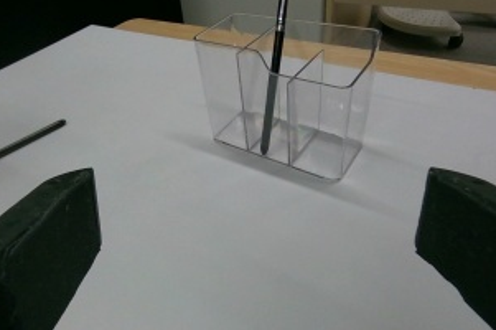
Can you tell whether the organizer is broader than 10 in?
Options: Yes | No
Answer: No
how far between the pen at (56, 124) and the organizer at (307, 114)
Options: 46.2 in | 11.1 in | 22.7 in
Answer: 11.1 in
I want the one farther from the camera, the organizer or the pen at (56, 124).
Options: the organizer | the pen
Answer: the pen
